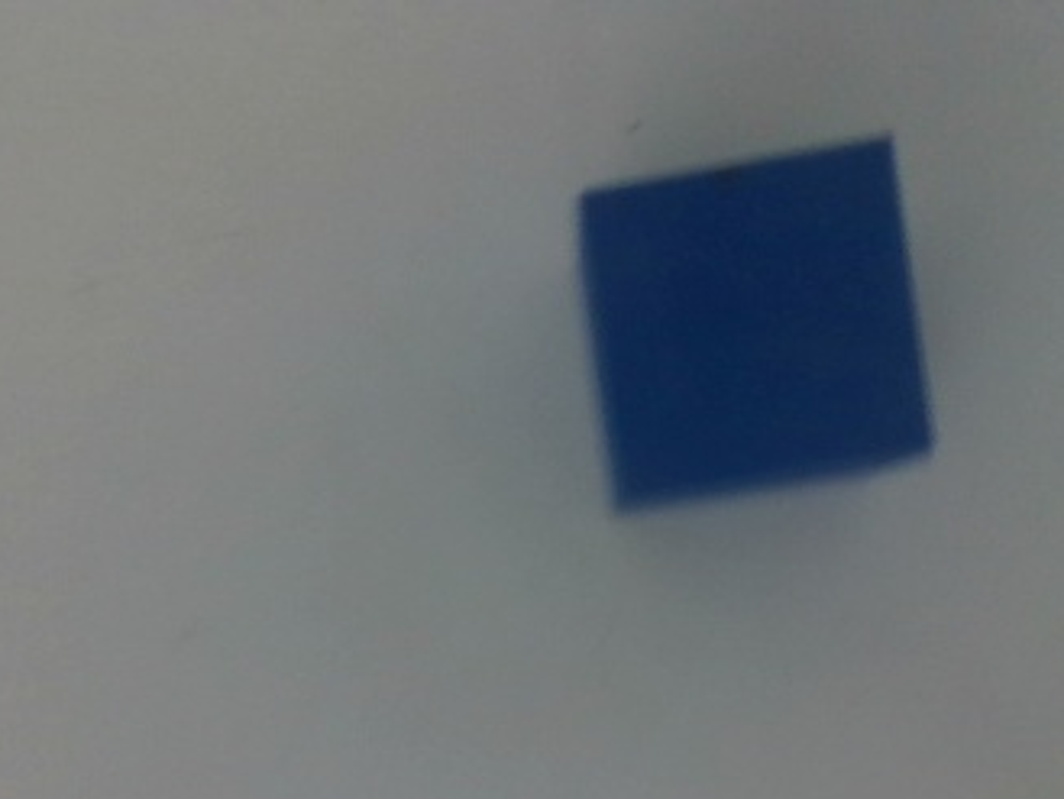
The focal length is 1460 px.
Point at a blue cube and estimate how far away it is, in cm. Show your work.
Pixel: (758, 321)
Opposite edges: (594, 352), (913, 298)
Apparent size = √((913 − 594)² + (352 − 298)²) = 324 px
Actual size ≈ 4.9 cm
Depth = focal length × actual size ÷ apparent size = 1460 × 4.9 ÷ 324 = 22.1 cm
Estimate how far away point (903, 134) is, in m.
0.273
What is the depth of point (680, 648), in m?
0.275
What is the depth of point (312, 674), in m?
0.280
